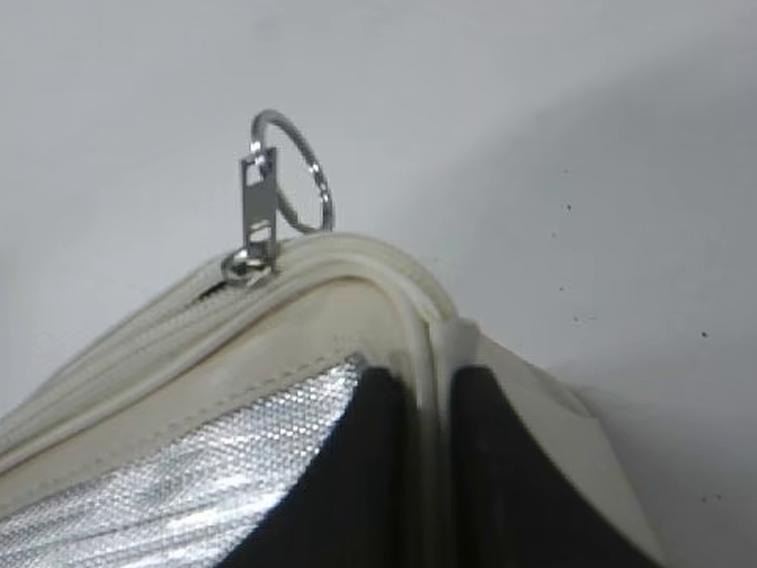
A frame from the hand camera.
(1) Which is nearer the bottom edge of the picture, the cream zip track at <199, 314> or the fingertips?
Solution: the fingertips
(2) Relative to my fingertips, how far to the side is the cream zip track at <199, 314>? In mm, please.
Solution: left: 39
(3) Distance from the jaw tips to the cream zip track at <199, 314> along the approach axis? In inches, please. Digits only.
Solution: 0.7
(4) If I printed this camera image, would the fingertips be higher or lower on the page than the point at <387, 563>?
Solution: higher
